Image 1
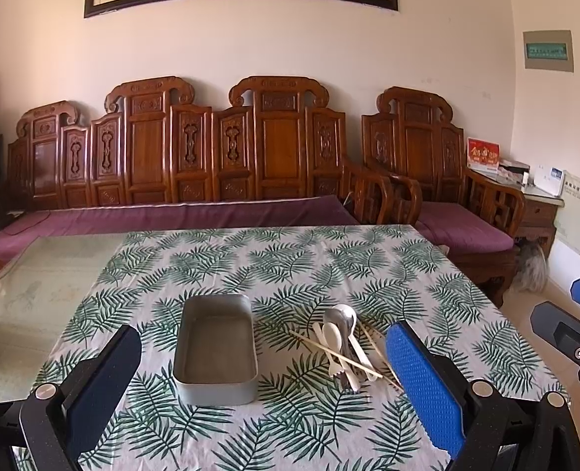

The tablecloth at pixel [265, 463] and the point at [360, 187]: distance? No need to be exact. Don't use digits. One hundred nineteen centimetres
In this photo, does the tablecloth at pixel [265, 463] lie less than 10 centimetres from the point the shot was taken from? No
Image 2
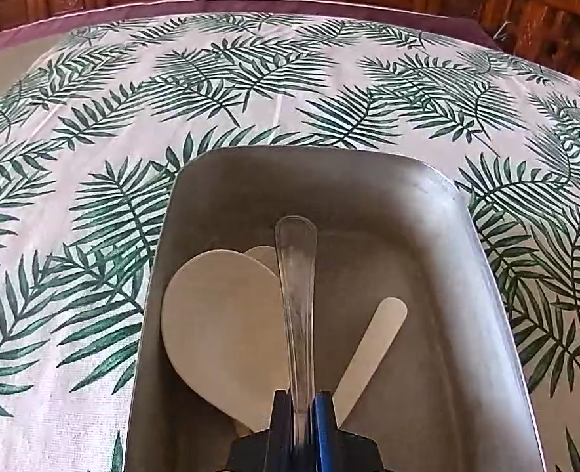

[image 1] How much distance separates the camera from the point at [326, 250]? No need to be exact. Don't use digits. Eighty-four centimetres
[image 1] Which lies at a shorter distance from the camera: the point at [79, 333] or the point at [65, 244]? The point at [79, 333]
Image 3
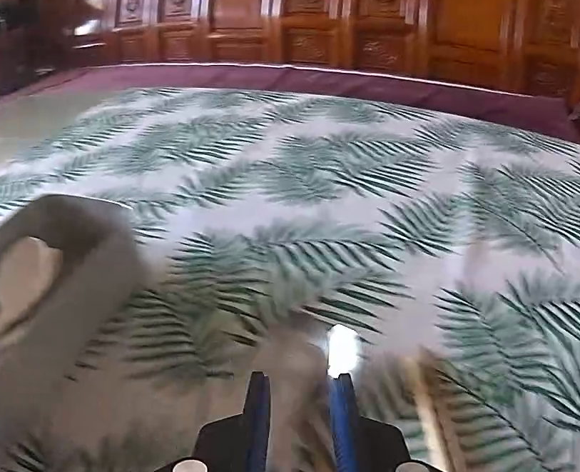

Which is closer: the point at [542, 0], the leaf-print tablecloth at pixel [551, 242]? The leaf-print tablecloth at pixel [551, 242]
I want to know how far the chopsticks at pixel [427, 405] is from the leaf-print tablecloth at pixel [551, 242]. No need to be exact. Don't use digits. Twenty-two centimetres
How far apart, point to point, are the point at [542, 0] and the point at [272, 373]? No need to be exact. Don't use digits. One hundred twenty-one centimetres
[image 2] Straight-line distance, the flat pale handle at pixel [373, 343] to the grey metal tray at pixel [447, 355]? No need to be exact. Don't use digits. Four centimetres
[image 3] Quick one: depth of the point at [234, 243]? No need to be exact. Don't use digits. Thirty-five centimetres
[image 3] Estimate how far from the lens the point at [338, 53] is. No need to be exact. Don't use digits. One hundred twenty-one centimetres
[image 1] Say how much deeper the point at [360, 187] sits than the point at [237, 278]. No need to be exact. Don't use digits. Sixty-three centimetres
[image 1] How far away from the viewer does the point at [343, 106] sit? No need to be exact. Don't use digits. One hundred fifty-six centimetres
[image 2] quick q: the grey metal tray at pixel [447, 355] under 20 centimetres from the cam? Yes
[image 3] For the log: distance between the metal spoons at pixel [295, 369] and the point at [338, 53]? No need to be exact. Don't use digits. One hundred fifteen centimetres
